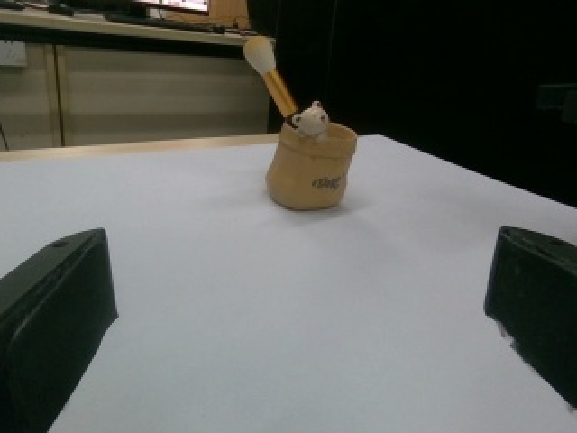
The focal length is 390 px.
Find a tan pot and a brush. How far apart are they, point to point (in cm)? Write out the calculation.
Tan pot: at (305, 177), depth: about 37.3 cm
Brush: at (258, 47), depth: about 35.0 cm
Difference in the image plane: about 12.3 cm
Depth difference = 37.3 - 35.0 = 2.3 cm
Straight-line distance = sqrt(difference in the image plane^2 + depth difference^2) = sqrt(12.3^2 + 2.3^2) = 12.5 cm
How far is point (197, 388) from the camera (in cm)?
19.2
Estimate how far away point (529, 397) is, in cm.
21.7
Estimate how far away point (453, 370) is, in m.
0.227
